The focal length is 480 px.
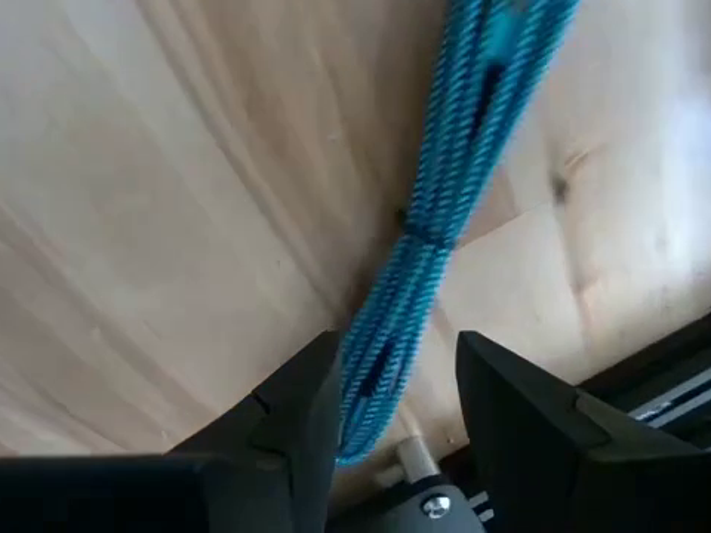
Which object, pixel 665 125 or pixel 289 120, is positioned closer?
pixel 289 120

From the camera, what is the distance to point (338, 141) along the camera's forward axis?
4.58 inches

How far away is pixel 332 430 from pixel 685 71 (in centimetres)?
13.5

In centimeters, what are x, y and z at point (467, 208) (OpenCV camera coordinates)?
(2.8, -1.5, 11.9)

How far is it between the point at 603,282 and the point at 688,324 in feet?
0.186

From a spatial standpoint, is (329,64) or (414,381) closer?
(329,64)

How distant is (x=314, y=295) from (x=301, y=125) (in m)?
0.048

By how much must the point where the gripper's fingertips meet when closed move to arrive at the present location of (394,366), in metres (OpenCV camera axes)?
(0.000, 0.010, 0.030)

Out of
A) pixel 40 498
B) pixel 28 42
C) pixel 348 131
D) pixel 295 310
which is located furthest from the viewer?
pixel 295 310

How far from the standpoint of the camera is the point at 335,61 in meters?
0.107

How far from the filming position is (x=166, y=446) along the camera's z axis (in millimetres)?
150

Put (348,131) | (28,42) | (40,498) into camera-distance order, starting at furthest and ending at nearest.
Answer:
(348,131)
(28,42)
(40,498)

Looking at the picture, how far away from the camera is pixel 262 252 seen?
12.6 cm

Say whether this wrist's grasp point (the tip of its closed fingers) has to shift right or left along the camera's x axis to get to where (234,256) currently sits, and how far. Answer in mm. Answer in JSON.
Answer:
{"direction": "left", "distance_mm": 43}

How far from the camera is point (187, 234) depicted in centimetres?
11.8

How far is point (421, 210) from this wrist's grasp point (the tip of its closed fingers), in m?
0.035

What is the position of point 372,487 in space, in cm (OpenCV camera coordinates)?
(0.7, 8.6, 18.6)

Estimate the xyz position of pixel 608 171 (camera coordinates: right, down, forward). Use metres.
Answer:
(0.075, -0.028, 0.141)

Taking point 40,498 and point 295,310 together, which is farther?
point 295,310

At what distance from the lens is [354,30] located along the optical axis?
10.5 centimetres

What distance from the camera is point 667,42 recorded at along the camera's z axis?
0.126 m

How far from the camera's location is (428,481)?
0.175 metres

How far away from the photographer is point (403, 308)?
0.131 m

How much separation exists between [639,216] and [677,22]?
5.7 centimetres

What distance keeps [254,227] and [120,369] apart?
5.6 centimetres

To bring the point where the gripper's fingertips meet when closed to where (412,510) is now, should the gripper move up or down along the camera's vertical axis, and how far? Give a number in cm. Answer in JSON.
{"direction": "down", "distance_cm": 7.0}
